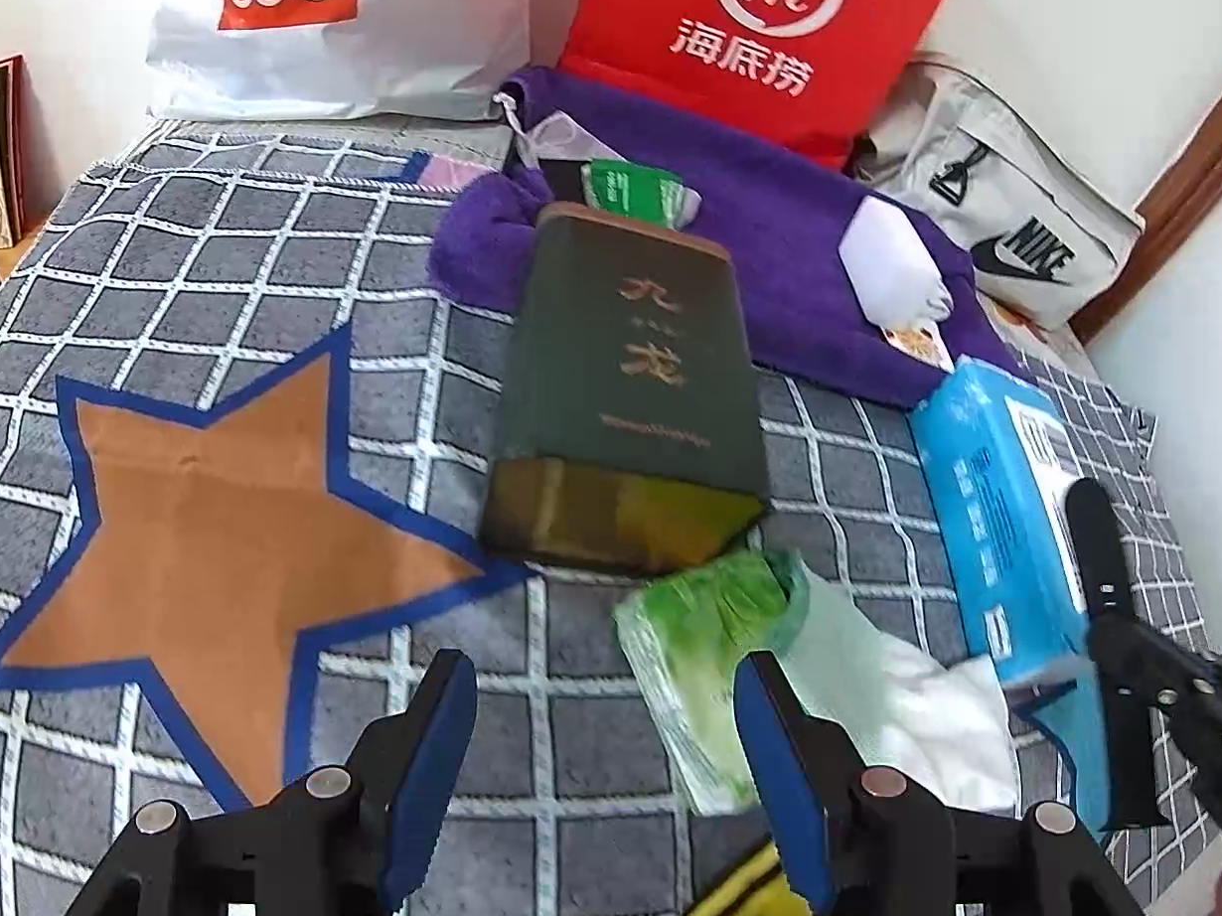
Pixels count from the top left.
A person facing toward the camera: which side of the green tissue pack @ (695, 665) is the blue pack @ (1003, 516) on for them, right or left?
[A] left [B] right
[A]
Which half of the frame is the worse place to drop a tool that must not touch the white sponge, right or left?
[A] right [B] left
[A]
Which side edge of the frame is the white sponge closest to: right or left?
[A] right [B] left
[A]
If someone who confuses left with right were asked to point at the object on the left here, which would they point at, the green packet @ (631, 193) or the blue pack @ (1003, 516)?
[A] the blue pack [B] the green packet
[A]
